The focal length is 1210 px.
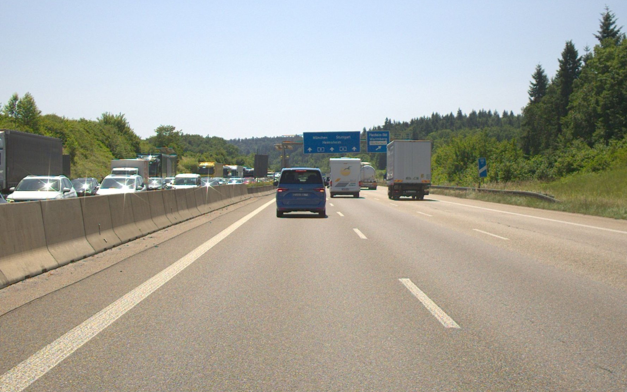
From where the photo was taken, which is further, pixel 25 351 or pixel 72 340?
pixel 72 340

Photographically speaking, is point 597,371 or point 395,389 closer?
point 395,389

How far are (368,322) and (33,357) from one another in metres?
3.81

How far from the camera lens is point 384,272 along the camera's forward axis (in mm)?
19148

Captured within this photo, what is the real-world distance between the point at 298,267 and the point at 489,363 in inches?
403

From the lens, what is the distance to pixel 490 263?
21052 mm

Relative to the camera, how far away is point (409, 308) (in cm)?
1395

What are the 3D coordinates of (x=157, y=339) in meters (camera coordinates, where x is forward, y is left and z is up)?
(11.24, 1.45, -1.33)

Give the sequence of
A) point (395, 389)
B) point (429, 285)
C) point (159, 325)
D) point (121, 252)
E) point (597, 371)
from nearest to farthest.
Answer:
point (395, 389)
point (597, 371)
point (159, 325)
point (429, 285)
point (121, 252)

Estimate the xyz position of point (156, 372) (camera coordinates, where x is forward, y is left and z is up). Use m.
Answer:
(9.27, 1.20, -1.35)

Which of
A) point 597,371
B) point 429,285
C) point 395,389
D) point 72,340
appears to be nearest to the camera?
point 395,389

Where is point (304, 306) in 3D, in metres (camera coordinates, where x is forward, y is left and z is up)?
(14.14, 0.10, -1.28)

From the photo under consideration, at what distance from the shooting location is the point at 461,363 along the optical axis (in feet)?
32.2

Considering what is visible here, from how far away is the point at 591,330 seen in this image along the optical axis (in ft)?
39.4

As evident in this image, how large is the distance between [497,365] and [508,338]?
1.63 meters

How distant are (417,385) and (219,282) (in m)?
8.63

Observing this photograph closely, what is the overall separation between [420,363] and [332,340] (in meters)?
1.54

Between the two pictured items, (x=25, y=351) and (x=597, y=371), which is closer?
(x=597, y=371)

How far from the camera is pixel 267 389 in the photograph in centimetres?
857

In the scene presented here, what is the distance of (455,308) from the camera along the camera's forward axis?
46.0 ft

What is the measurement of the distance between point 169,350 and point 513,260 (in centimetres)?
1263

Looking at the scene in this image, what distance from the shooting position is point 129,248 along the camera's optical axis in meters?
25.3

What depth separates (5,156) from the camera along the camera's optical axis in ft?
193
